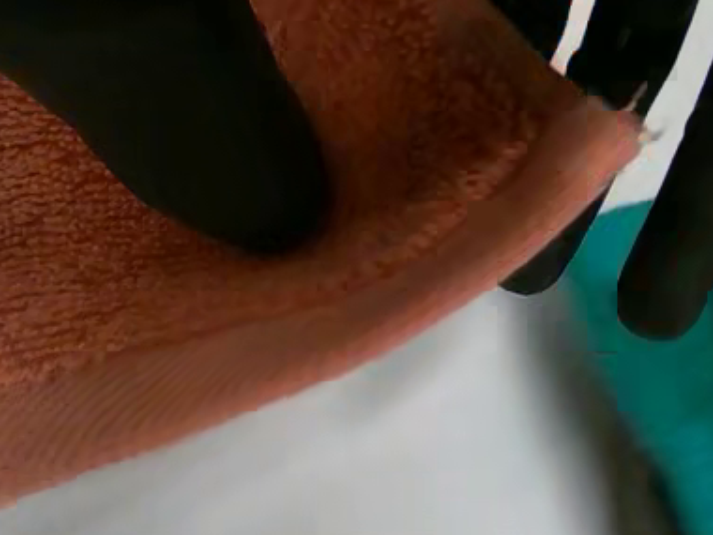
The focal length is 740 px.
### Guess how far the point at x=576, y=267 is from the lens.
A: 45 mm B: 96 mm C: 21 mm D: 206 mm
D

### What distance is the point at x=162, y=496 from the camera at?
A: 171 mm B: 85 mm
A

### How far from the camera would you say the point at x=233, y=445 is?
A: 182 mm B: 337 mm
A

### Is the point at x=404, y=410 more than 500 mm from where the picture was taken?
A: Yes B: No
B

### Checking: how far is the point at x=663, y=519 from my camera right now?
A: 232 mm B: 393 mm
A

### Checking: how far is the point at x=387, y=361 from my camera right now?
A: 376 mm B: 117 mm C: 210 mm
C

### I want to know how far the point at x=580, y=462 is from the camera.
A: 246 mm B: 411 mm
A

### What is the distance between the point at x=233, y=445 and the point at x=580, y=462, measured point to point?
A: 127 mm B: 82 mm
A

